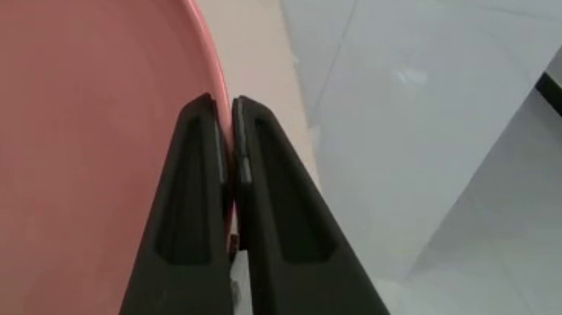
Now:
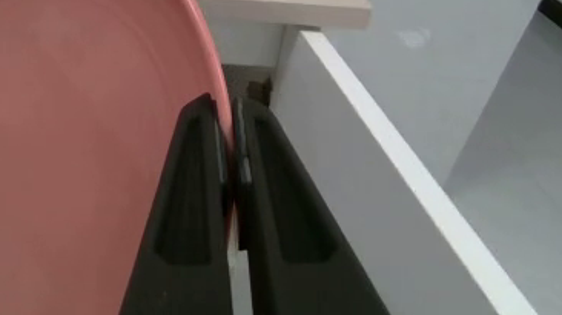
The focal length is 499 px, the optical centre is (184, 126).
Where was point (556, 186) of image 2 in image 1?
[523, 270]
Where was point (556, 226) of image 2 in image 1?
[517, 312]
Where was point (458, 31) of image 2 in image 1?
[439, 125]
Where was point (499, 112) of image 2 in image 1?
[478, 188]
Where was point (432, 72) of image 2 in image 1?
[411, 158]
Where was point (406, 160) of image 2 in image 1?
out of view
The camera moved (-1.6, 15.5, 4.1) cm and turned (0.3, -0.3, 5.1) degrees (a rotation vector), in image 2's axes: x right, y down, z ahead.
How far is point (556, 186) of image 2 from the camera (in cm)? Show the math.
Same point in image 1: (523, 270)
Lens distortion: too large to triangulate
Depth by eye: about 127.0 cm
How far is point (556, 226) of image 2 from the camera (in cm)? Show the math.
Same point in image 1: (517, 312)
Lens distortion: too large to triangulate
Depth by eye: about 118.0 cm
